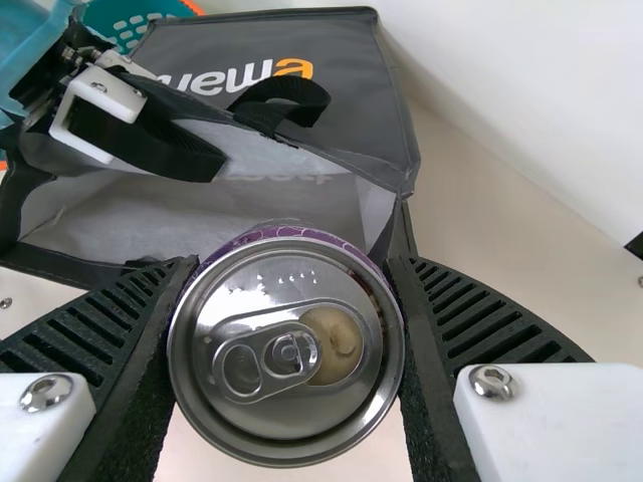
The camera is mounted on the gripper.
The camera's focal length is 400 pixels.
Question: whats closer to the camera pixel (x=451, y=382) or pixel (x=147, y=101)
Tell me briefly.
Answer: Pixel (x=451, y=382).

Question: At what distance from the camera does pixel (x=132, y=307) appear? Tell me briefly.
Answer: Somewhere near 0.092 metres.

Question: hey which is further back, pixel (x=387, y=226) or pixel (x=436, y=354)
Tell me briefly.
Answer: Pixel (x=387, y=226) is further away.

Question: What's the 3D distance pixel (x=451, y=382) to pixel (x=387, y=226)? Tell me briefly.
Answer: Best guess: 0.202 metres.

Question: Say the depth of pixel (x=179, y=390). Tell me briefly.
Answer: 0.090 metres, roughly.

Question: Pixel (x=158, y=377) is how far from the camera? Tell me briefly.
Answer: Estimated at 0.084 metres.

